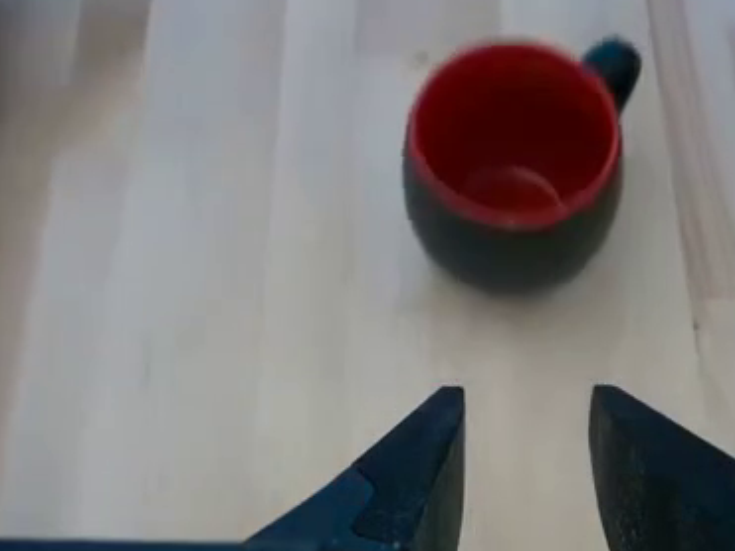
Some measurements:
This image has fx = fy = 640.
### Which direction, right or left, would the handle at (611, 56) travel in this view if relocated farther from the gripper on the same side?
right

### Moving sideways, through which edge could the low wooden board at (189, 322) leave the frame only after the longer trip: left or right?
right

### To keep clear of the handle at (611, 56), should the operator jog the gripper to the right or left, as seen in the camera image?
left

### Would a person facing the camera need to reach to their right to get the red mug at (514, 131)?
no

